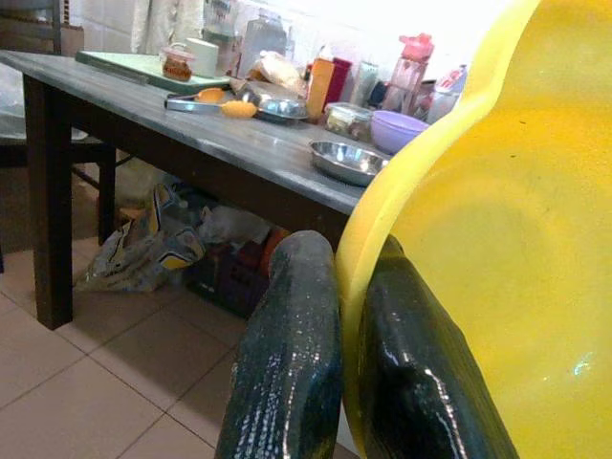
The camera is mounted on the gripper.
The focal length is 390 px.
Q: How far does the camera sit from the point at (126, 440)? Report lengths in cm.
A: approx. 87.2cm
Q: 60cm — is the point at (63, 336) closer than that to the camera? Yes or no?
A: no
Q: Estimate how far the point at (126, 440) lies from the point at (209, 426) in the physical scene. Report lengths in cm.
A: approx. 18.5cm
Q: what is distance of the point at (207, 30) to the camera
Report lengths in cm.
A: approx. 113.6cm
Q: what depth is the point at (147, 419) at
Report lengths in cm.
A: approx. 92.2cm
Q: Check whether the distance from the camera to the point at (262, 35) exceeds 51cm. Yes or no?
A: yes
